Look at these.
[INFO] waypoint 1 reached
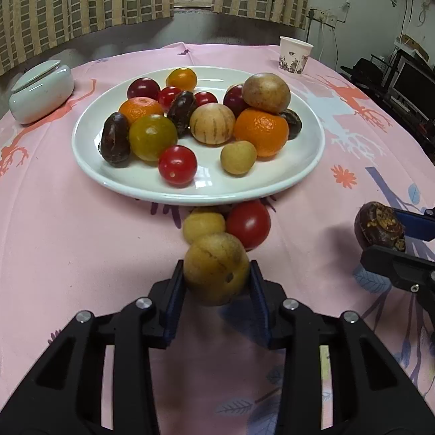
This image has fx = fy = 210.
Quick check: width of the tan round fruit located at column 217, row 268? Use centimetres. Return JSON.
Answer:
{"answer_cm": 3.4}
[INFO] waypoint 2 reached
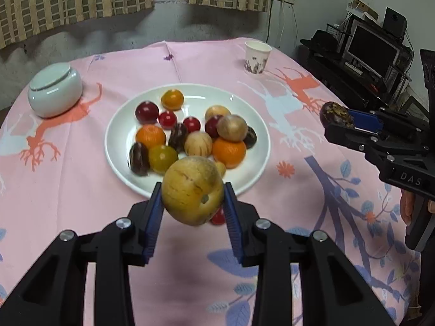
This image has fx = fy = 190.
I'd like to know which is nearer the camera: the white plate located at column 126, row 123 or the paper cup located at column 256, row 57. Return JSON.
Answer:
{"answer": "white plate"}
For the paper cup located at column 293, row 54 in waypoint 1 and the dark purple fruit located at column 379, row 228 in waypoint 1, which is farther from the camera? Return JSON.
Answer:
{"answer": "paper cup"}
